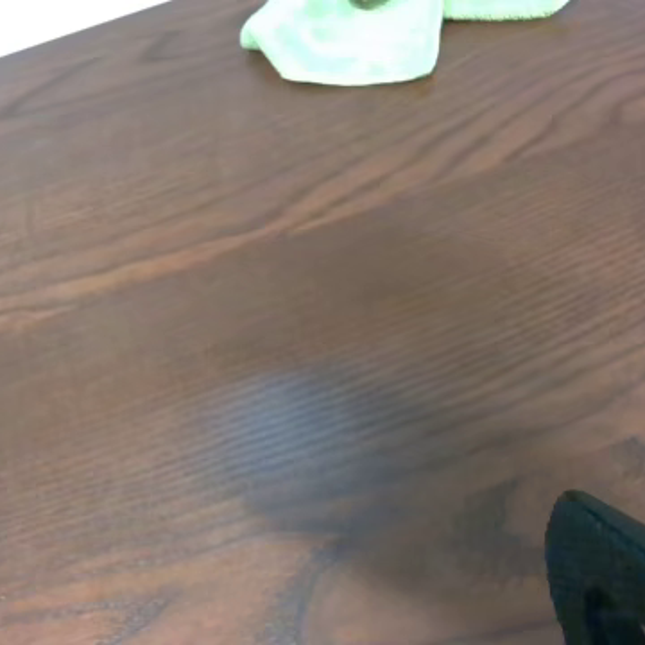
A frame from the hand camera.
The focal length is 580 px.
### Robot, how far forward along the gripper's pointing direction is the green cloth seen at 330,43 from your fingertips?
41.9cm from the fingertips.

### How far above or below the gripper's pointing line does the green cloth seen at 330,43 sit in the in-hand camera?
8.0cm up relative to the gripper axis.

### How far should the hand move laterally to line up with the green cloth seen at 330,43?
Roughly 5.1cm right for the green cloth seen at 330,43.

